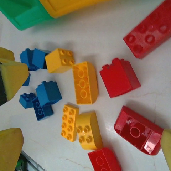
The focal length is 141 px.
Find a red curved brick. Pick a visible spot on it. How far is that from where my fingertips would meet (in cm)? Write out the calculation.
Where the fingertips would meet: pixel (92, 135), depth ≈ 9.4 cm
Red curved brick: pixel (137, 133), depth ≈ 16.7 cm
Ahead = object depth − fingertip depth = 16.7 − 9.4 = 7.3 cm
Right of the fingertips ≈ 5.5 cm
Down from the fingertips ≈ 2.4 cm
Straight-line distance = √(ahead² + right² + down²) = √(7.3² + 5.5² + 2.4²) = 9.4 cm
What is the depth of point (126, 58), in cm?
19.2
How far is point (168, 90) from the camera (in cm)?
16.2
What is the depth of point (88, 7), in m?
0.226
